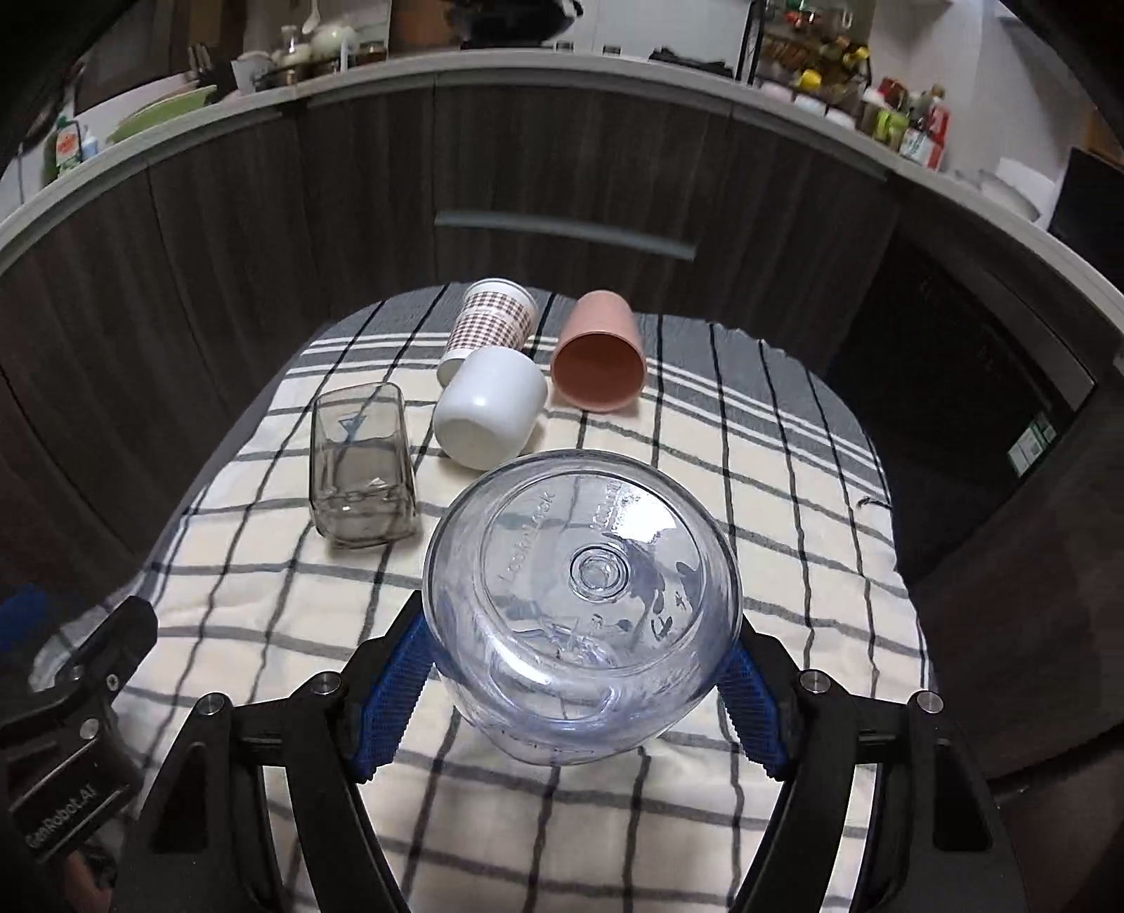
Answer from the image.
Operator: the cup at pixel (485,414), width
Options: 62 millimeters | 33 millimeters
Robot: 62 millimeters
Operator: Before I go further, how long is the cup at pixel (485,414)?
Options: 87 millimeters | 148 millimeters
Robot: 87 millimeters
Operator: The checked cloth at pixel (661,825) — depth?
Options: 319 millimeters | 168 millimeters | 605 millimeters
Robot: 168 millimeters
